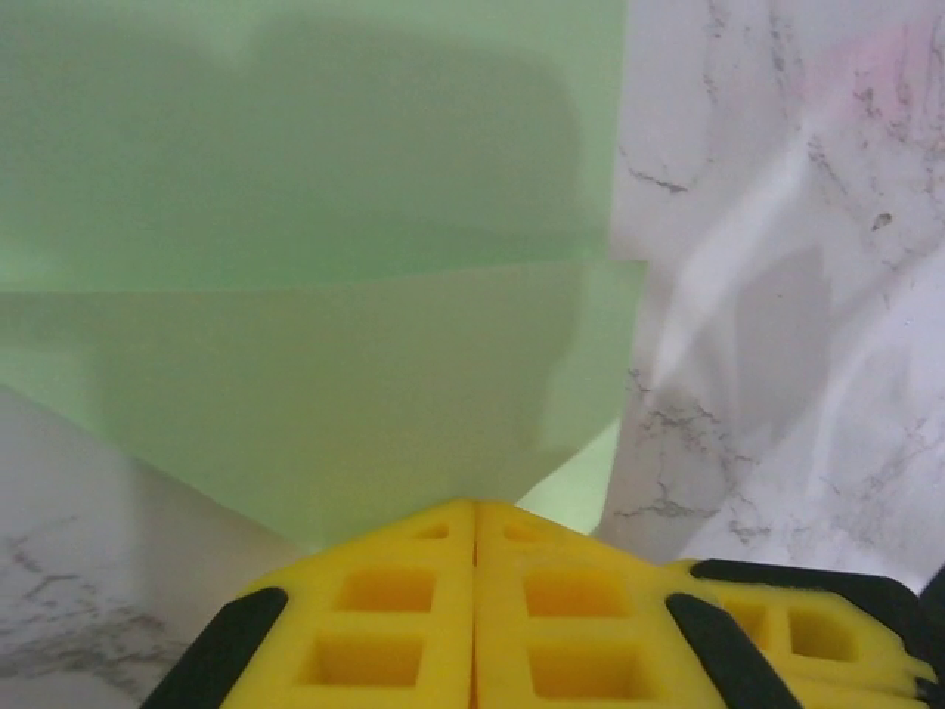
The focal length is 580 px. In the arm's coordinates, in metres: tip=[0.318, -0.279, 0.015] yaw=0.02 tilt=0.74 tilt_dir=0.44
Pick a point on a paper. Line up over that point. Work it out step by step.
Paper: at (325, 384)
Spot straight below the gripper: (463, 523)
Offset right in the image ≈ -0.024 m
Offset up in the image ≈ 0.029 m
Image right, in the arm's axes = (cos(yaw), sin(yaw)) = (cos(0.02), sin(0.02)) = (1.000, 0.020)
Image up, in the arm's axes = (-sin(yaw), cos(yaw)) = (-0.020, 1.000)
Move = offset right × image right + offset up × image up = -0.024 × (1.000, 0.020) + 0.029 × (-0.020, 1.000) = (-0.025, 0.029) m
Goal = tip + move = (0.318, -0.279) + (-0.025, 0.029) = (0.293, -0.250) m
Length of the move = √((-0.025)² + 0.029²) = 0.038 m
Lined up before the move (within 0.02 m)? 0.038 ≥ 0.02, so no
